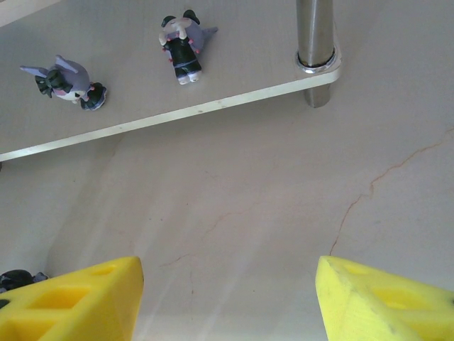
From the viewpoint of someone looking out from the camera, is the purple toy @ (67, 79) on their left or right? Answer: Left.
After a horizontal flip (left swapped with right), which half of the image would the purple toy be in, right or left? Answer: Right.
